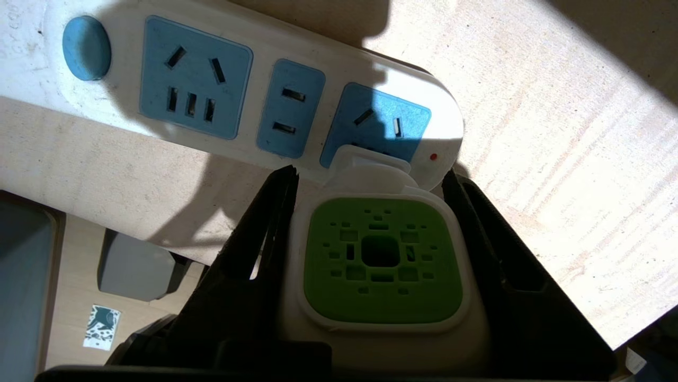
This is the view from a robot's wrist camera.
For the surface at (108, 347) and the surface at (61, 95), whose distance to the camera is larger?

The surface at (108, 347)

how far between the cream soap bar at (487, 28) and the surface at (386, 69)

Cream soap bar not visible

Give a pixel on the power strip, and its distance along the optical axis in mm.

(254, 69), 135 millimeters

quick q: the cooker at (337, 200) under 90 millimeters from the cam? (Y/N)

Not found

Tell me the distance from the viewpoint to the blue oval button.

133 millimeters

